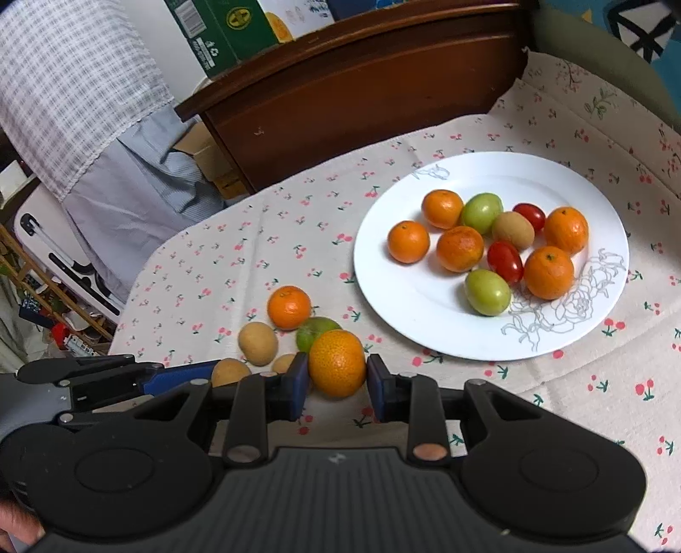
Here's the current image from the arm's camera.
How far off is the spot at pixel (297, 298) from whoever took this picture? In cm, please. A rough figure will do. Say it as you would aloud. twenty-two centimetres
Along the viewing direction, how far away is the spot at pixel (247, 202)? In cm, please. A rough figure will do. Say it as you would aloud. forty centimetres
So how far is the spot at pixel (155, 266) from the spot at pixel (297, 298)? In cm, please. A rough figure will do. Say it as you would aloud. thirty centimetres
